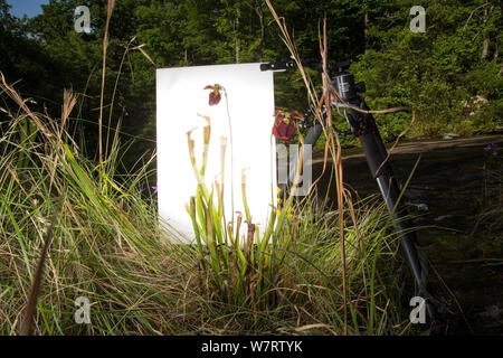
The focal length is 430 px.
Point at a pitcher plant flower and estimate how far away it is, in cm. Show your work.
Position in the image: (285, 123)
Edges: (276, 137), (295, 111)
Size in pixels = sqrt((295 - 276)**2 + (137 - 111)**2) = 32 px
Physical size ~ 6.8 cm
Depth = focal length * physical size / size in pixels = 430 * 6.8 / 32 = 91.4 cm
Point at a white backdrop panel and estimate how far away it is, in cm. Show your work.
Position in the image: (246, 138)
Edges: (192, 238), (217, 66)
Size in pixels = sqrt((217 - 192)**2 + (238 - 66)**2) = 174 px
Physical size ~ 38.0 cm
Depth = focal length * physical size / size in pixels = 430 * 38.0 / 174 = 93.9 cm
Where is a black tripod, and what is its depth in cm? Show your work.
Position in the image: (375, 163)
Edges: (292, 60), (439, 331)
Size in pixels = sqrt((439 - 292)**2 + (331 - 60)**2) = 308 px
Physical size ~ 65.7 cm
Depth = focal length * physical size / size in pixels = 430 * 65.7 / 308 = 91.7 cm
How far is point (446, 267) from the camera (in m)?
1.051
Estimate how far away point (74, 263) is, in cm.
92.2
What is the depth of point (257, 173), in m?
0.942
